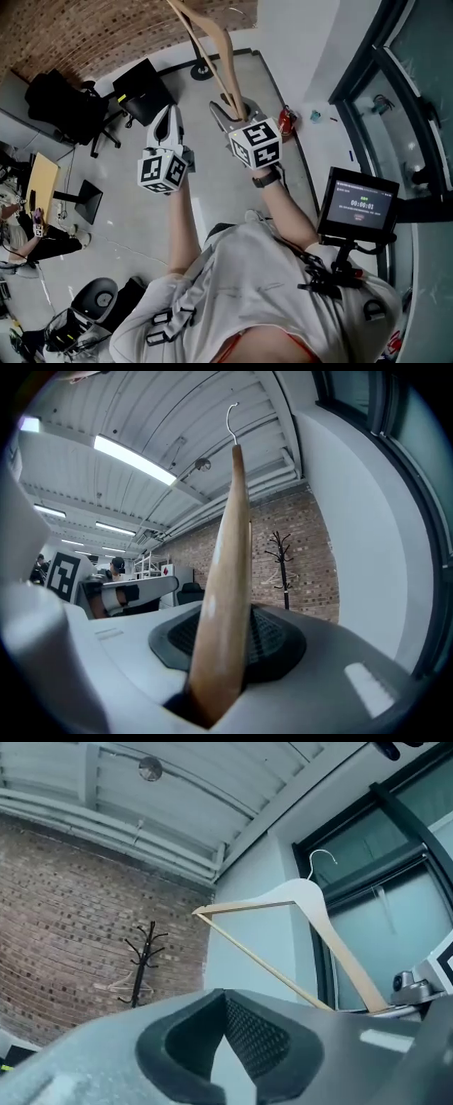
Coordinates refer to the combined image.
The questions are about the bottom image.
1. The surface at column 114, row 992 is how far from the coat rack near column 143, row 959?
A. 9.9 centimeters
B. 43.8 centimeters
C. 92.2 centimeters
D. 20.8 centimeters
B
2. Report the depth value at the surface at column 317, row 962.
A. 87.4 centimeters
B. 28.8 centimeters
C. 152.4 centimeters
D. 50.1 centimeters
A
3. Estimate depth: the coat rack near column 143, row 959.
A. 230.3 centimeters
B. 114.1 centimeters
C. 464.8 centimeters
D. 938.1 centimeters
B
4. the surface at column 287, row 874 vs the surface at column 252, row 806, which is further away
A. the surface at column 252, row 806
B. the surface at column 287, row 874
A
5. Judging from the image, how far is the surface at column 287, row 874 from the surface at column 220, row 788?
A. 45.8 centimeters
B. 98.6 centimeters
B
